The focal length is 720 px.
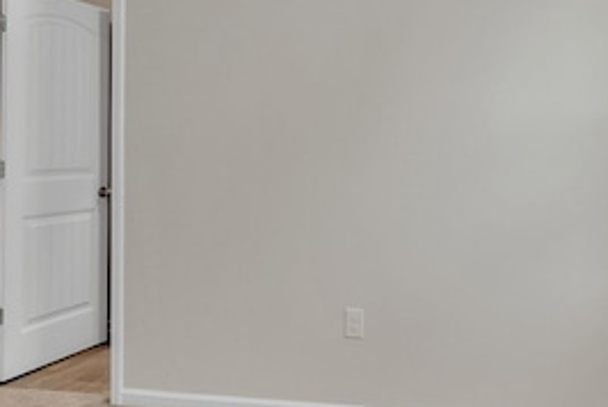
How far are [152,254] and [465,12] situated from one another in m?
1.74

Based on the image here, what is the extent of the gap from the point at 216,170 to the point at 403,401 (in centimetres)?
126

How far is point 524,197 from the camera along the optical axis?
8.95 feet

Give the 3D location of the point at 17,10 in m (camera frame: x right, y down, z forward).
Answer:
(-1.35, -0.95, 3.81)

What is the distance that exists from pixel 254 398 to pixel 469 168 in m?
1.36

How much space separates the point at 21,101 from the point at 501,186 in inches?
95.7

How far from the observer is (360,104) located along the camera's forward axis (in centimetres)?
298

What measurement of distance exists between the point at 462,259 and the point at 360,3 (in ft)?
3.72

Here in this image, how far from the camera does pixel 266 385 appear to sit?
3.25 meters

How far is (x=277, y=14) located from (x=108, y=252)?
6.71 feet

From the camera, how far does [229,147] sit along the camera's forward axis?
324 centimetres

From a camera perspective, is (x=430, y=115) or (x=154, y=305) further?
(x=154, y=305)

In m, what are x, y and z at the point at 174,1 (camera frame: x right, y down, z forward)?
(-0.55, -0.90, 3.30)

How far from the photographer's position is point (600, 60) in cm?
257

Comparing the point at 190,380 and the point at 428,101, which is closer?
the point at 428,101

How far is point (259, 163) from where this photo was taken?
319 cm

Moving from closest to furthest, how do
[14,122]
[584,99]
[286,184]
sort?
[584,99], [286,184], [14,122]

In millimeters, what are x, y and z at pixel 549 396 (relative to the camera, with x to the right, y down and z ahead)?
(964, 758, 2754)

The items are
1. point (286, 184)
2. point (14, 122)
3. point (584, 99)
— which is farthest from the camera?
point (14, 122)

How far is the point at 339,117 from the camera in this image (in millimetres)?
3022

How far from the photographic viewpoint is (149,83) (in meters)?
3.37

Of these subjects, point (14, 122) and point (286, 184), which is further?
point (14, 122)

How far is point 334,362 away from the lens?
10.2 ft
